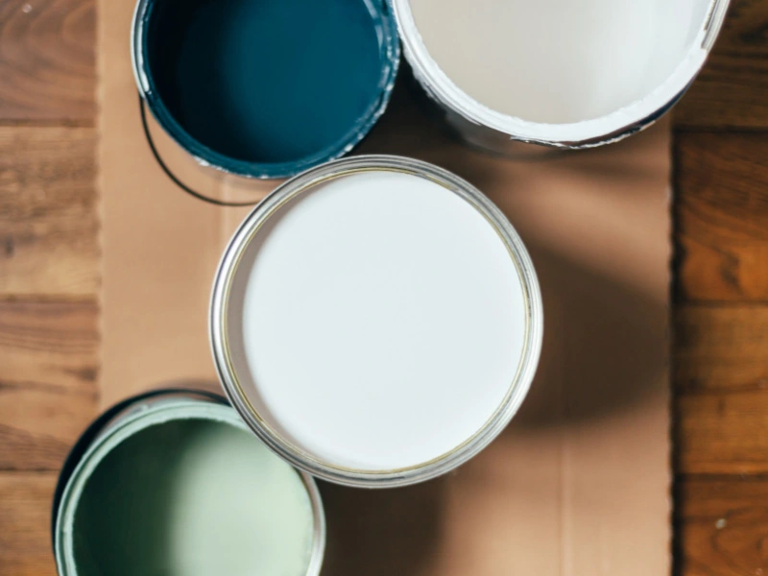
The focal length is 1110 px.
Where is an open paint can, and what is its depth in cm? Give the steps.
Pixel: (377, 321)
Opposite edges: (219, 269), (533, 372)
Span in pixels = √((533 − 219)² + (372 − 269)²) = 330 px
True span ≈ 16.9 cm
Depth = focal length × true span / span in pixels = 1110 × 16.9 / 330 = 56.8 cm
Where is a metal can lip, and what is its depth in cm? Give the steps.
Pixel: (293, 449)
Opposite edges: (224, 253), (526, 392)
Span in pixels = √((526 − 224)² + (392 − 253)²) = 332 px
True span ≈ 16.7 cm
Depth = focal length × true span / span in pixels = 1110 × 16.7 / 332 = 55.8 cm
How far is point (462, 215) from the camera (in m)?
0.56
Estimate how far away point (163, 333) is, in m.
0.64
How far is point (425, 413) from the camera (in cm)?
57.1
